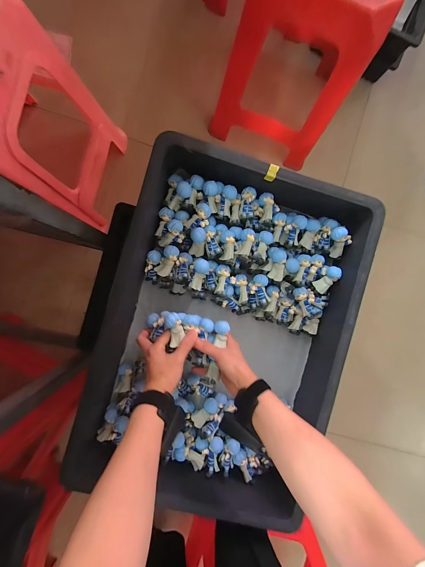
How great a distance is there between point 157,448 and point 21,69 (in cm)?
63.8

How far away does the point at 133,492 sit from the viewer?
0.813 ft

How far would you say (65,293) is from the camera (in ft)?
2.94

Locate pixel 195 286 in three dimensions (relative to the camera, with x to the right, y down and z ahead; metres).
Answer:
(-0.031, 0.006, 0.445)

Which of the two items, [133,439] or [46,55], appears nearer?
[133,439]

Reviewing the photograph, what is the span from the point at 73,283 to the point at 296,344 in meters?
0.80

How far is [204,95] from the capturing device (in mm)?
824

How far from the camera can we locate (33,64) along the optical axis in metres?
0.43

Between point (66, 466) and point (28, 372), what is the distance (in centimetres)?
49.0

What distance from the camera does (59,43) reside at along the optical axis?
0.78m

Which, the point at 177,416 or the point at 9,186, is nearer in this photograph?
the point at 9,186

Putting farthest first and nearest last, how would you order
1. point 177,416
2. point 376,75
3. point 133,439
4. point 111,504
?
point 376,75 → point 177,416 → point 133,439 → point 111,504

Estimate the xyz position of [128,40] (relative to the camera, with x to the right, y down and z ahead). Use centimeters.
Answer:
(-27.4, -79.2, 79.9)

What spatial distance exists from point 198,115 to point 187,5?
0.41 m

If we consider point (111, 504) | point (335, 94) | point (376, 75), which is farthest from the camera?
point (376, 75)

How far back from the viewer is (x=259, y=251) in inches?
18.02

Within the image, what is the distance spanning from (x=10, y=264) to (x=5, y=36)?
621 mm

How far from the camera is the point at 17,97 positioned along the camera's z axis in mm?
426

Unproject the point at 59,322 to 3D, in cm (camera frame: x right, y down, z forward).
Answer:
(-56.1, 14.4, 89.9)

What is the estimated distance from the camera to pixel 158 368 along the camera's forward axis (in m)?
0.37

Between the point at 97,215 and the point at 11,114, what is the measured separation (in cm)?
31.9

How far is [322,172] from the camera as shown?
91.1 cm

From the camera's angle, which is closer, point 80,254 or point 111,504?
point 111,504
